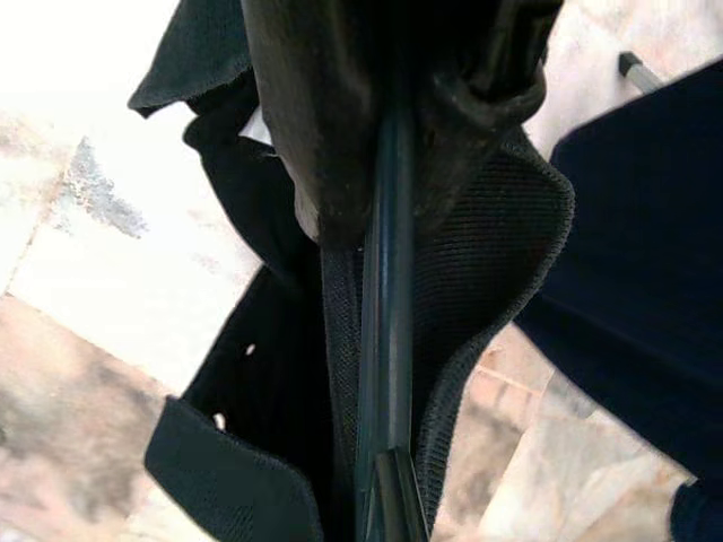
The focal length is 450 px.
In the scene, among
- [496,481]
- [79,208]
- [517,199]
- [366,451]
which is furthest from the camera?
[496,481]

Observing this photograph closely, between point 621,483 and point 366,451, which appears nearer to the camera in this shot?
point 366,451

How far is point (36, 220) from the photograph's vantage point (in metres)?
0.610

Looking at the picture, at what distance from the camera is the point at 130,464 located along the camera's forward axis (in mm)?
738

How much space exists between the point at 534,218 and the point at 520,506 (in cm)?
108.3

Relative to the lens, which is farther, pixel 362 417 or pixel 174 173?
pixel 174 173

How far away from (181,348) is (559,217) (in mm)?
694

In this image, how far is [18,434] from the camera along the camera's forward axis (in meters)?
0.682

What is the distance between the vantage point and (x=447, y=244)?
0.342 feet

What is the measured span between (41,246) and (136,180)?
0.525 ft

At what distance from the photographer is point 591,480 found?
1.040 metres

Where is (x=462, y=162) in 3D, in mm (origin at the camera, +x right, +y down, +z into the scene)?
(15, -18, 71)

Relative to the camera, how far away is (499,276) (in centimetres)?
11.0

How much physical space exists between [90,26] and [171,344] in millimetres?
442

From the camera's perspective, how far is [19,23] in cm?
54.7

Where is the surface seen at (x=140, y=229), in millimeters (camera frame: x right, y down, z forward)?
(-318, -67, 643)

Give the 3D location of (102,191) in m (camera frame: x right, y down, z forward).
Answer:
(-0.360, -0.117, 0.618)

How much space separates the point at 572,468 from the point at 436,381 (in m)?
1.094

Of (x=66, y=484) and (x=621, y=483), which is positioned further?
(x=621, y=483)

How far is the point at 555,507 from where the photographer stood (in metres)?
1.034

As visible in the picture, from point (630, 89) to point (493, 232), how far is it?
2.837 ft

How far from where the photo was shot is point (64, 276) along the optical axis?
0.637m

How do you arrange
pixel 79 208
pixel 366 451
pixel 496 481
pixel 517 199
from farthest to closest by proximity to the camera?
pixel 496 481, pixel 79 208, pixel 517 199, pixel 366 451
